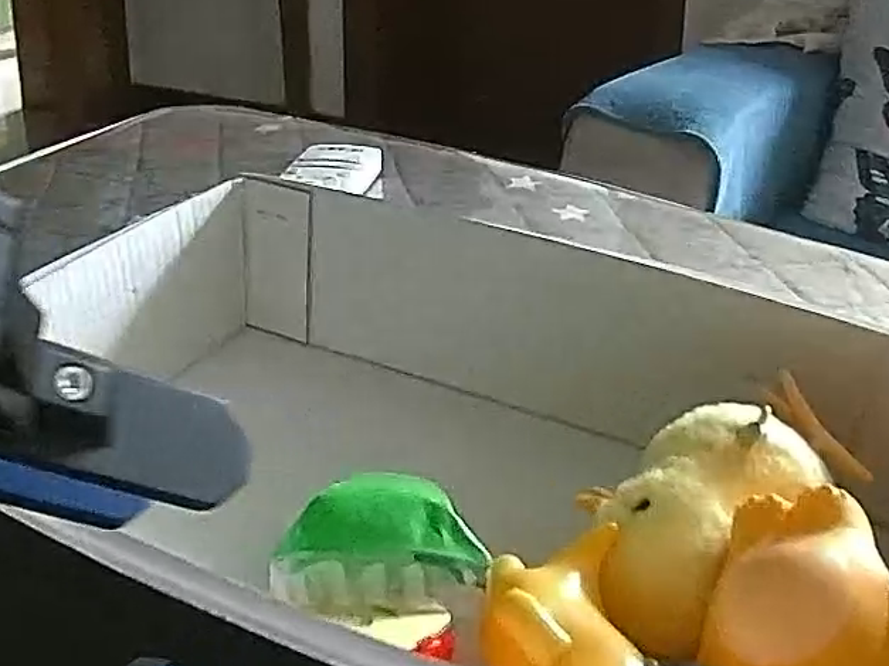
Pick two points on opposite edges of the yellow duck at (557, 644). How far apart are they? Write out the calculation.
Physical span ~ 3.1 cm
Opposite edges: (484, 662), (615, 630)
Span in the image = sqrt((615 - 484)**2 + (662 - 630)**2) = 135 px
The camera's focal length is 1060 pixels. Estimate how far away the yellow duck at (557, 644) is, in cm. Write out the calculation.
Distance from the camera = focal length * physical span / span in the image = 1060 * 3.1 / 135 = 24.3 cm
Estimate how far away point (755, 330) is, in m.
0.321
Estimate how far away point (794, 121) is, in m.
1.412
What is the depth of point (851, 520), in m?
0.238
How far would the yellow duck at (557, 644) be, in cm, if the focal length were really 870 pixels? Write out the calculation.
Distance from the camera = focal length * physical span / span in the image = 870 * 3.1 / 135 = 20.0 cm
